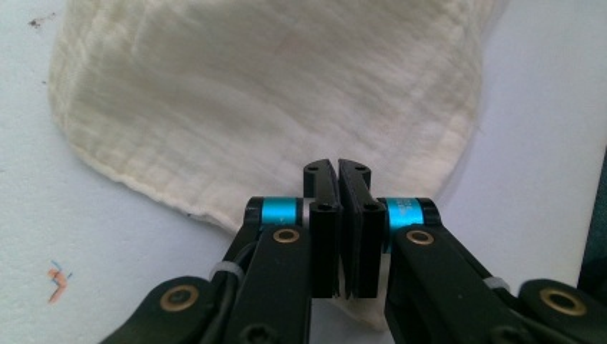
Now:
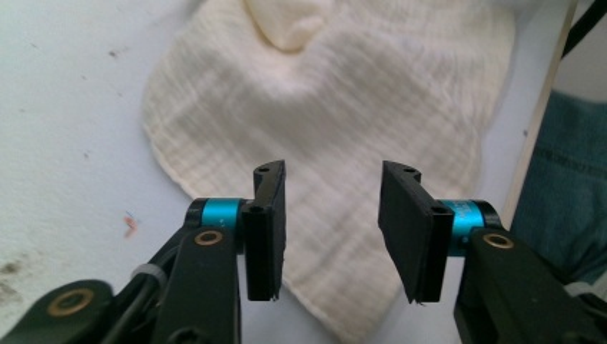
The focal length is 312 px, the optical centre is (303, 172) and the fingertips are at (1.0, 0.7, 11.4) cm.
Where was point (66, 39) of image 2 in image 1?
out of view
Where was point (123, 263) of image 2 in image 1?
[46, 342]
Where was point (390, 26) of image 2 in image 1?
out of view
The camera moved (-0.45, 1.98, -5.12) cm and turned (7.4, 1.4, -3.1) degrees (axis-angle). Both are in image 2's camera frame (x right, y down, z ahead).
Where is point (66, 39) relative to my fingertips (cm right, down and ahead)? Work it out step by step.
In image 1: out of view, so can't triangulate
Depth ≈ 22.3 cm
Right of the camera ≈ -17.2 cm
Down from the camera ≈ -9.6 cm
From the fingertips = (right, down, depth) - fingertips = (-17.2, -9.6, 22.3) - (1.0, 0.7, 11.4) = (-18.2, -10.3, 10.9) cm
Would the fingertips close on that exact spot? no
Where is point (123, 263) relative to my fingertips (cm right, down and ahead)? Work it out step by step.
In image 1: (46, 342)
Lens distortion: small
With the camera's turn undone = (46, 342) rotated by (-7.4, -1.4, 3.1) degrees = (0, 387)
Parallax in y = 387 - 263 = 124 px
Pixels from centre = 387 - 172 = 215 px
Depth = (focal length · move down - pixels from centre · move ahead) / parallax = (312 · 1.98 - 215 · (-5.12)) / 124 = (617.76 - (-1100.8)) / 124 = 1718.56 / 124 = 13.9 cm
Right of the camera = (x - centre x) · depth / focal length = (123 - 303) · 13.9 / 312 = -8.0 cm
Down from the camera = (y - centre y) · depth / focal length = (263 - 172) · 13.9 / 312 = 4.1 cm
From the fingertips = (right, down, depth) - fingertips = (-8.0, 4.1, 13.9) - (1.0, 0.7, 11.4) = (-9.0, 3.4, 2.5) cm
Would the fingertips close on that exact spot? no
